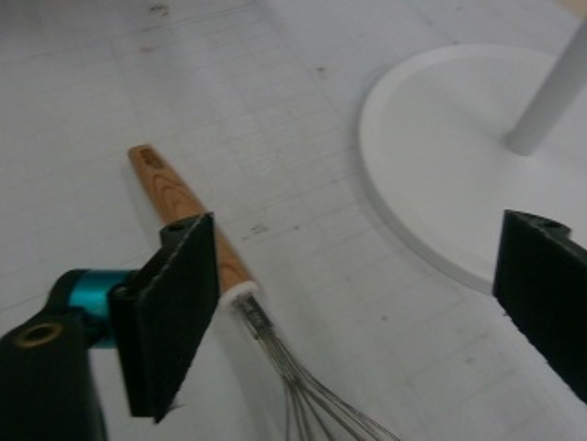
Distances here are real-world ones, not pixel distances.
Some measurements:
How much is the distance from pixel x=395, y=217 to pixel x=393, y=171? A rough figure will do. 32 millimetres
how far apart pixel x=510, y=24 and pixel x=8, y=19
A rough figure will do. 422 millimetres
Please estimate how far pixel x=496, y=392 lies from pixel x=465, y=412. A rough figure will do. 18 millimetres
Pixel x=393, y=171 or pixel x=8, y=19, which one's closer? Pixel x=393, y=171
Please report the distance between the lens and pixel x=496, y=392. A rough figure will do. 179 millimetres
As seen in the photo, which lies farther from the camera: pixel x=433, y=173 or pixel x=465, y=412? Pixel x=433, y=173
